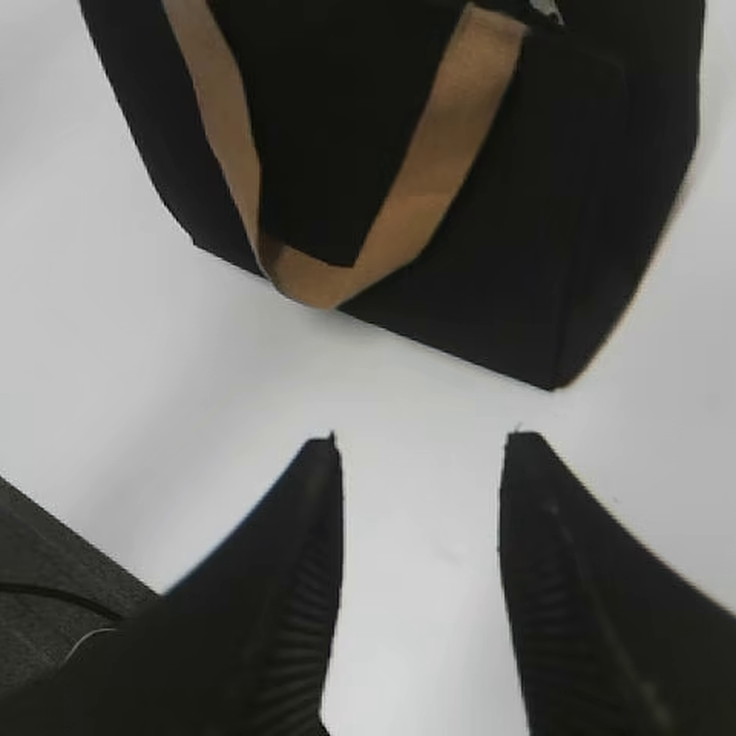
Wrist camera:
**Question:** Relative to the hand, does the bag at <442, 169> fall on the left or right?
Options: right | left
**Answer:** right

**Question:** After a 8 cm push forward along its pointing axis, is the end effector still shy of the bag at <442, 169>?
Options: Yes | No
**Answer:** Yes

